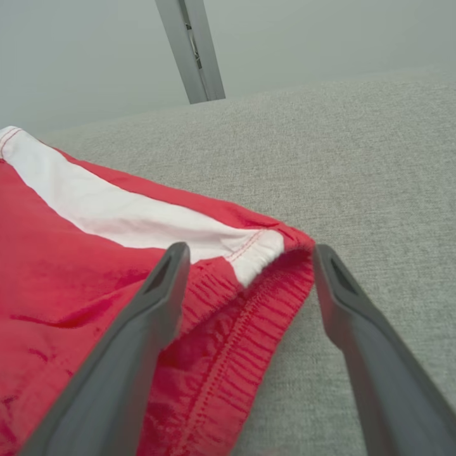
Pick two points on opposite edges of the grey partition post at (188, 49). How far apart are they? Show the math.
Real size: about 7.6 cm
Edges: (172, 53), (212, 44)
Size in the image = sqrt((212 - 172)^2 + (53 - 44)^2) = 41 px
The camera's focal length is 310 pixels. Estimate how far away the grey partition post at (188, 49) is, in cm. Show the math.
Distance = focal length * real size / size in the image = 310 * 7.6 / 41 = 57.5 cm
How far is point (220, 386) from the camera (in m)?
0.114
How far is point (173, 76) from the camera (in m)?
0.612
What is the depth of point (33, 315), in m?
0.150
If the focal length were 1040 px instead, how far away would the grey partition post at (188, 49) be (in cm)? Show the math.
Distance = focal length * real size / size in the image = 1040 * 7.6 / 41 = 192.8 cm
